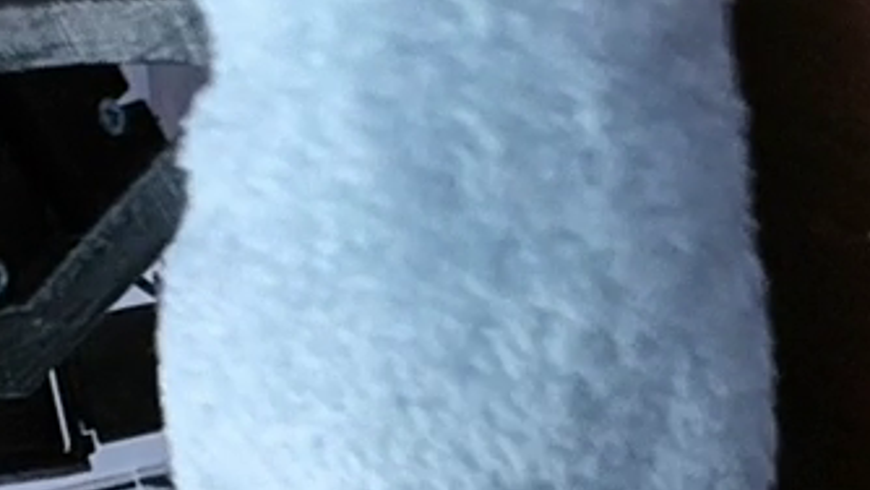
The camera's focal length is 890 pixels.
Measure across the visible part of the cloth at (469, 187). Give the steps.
Physical size ≈ 4.3 cm
Edge pixels: (187, 220), (743, 157)
Apparent size = √((743 − 187)² + (220 − 157)²) = 560 px
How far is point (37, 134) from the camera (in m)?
0.12
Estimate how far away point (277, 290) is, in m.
0.06
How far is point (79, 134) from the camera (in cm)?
12.9
